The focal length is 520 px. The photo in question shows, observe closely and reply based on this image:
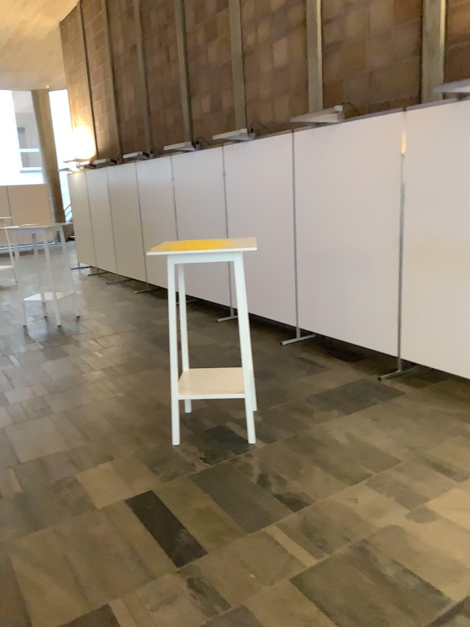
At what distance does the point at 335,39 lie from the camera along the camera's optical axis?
439 centimetres

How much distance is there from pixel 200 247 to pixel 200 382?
2.66ft

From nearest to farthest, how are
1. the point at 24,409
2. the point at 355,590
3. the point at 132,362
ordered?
1. the point at 355,590
2. the point at 24,409
3. the point at 132,362

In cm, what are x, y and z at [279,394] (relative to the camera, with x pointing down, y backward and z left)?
(61, -381, -32)

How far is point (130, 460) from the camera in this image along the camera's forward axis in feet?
9.72

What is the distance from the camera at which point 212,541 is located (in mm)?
2254

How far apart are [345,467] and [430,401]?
106cm

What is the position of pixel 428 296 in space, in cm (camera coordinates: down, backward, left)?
(-11, -371, -138)

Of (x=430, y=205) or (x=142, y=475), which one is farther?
(x=430, y=205)

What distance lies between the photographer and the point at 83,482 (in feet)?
9.06

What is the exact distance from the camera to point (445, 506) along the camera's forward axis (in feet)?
7.84

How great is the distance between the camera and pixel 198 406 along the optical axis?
144 inches

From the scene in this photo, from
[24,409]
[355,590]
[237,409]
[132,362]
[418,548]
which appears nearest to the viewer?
[355,590]

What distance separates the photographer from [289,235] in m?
4.86

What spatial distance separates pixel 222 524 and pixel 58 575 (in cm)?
72

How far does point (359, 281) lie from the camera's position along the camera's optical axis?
4254 millimetres

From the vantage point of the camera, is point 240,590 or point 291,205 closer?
point 240,590

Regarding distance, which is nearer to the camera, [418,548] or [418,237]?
[418,548]

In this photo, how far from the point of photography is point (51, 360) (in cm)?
479

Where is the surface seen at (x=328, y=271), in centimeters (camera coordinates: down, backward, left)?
(-35, -455, -81)

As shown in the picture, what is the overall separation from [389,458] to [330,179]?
241 centimetres

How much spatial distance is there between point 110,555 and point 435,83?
351 centimetres

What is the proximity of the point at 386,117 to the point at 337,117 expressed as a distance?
67cm
